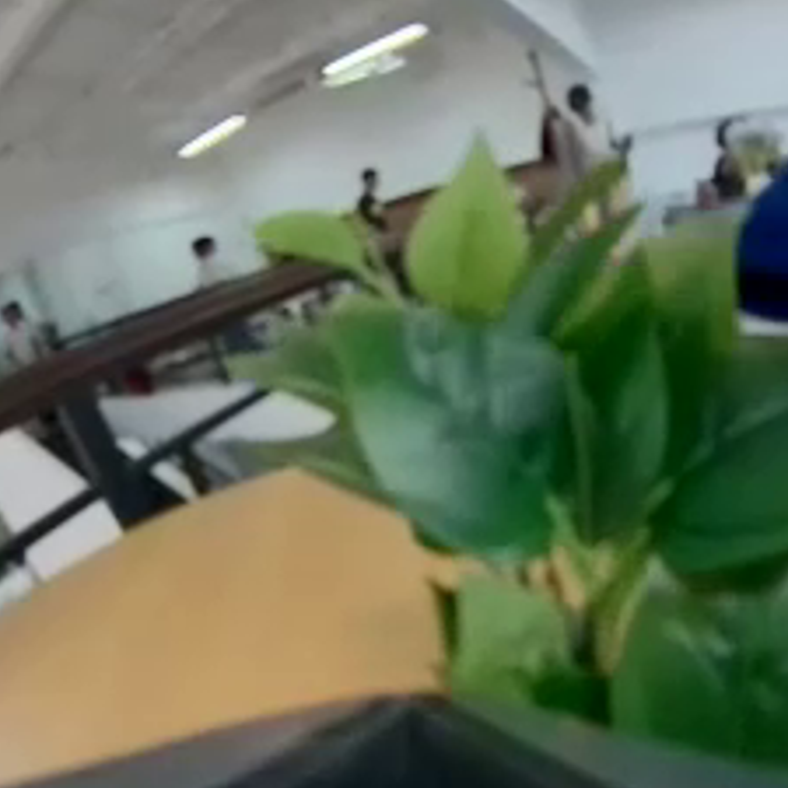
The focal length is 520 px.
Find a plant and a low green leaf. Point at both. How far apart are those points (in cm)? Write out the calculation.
Plant: at (541, 450), depth ~ 11.3 cm
Low green leaf: at (453, 408), depth ~ 11.6 cm
Gap in the image plane ~ 2.1 cm
Depth gap = 11.6 - 11.3 = 0.3 cm
Distance = sqrt(gap in the image plane**2 + depth gap**2) = sqrt(2.1**2 + 0.3**2) = 2.1 cm
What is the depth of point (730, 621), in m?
0.087
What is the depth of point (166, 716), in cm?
34.3
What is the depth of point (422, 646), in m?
0.361
